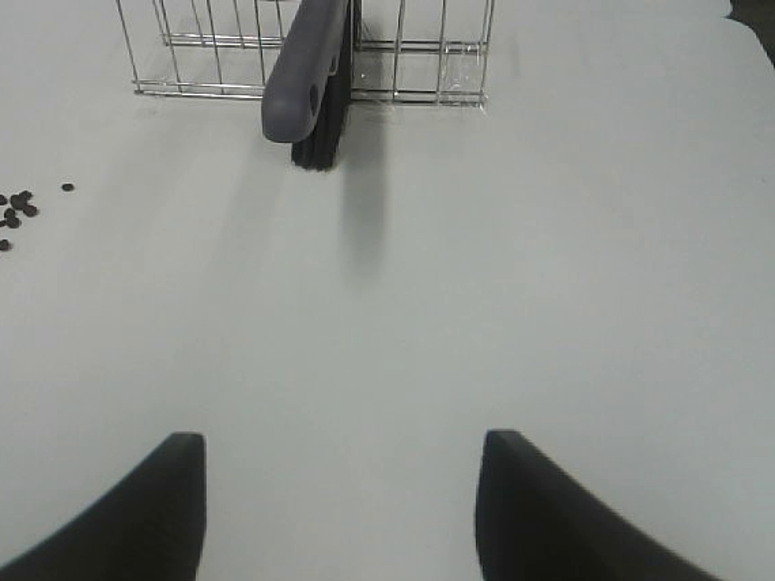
The straight-line distance between the gripper tips and the brush handle is 30.5 centimeters.
